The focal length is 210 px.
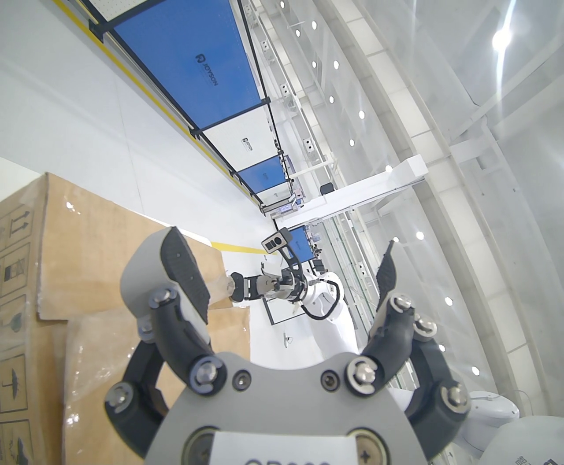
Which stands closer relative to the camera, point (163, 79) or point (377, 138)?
point (163, 79)

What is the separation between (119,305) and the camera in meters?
0.182

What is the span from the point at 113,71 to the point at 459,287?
7.185m

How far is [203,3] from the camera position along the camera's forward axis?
5.073ft

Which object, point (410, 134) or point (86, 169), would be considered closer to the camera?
point (86, 169)

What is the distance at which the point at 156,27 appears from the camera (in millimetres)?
1589

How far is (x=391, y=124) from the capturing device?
526.5 cm

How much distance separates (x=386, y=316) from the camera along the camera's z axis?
80 millimetres

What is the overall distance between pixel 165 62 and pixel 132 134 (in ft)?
3.037

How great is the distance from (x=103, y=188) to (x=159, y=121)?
1.212 metres

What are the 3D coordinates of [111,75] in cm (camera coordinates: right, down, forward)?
(-131.1, -118.2, 146.3)

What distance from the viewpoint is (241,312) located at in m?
0.422

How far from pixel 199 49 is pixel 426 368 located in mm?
2645

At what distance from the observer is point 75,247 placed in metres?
0.161

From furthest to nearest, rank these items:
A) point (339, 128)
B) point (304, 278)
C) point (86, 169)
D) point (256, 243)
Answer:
point (339, 128) > point (256, 243) > point (86, 169) > point (304, 278)

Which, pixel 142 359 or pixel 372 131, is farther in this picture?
pixel 372 131

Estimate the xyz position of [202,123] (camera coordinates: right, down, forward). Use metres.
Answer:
(-1.070, -1.410, 2.643)

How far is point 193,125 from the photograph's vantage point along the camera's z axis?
2622mm

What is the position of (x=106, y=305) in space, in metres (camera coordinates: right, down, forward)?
(-0.153, 0.062, 0.171)

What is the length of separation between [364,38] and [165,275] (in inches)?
285.03

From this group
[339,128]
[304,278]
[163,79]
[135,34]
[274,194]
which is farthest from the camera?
[339,128]

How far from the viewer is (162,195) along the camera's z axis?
1.645 metres

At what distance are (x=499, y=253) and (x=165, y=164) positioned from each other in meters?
6.235
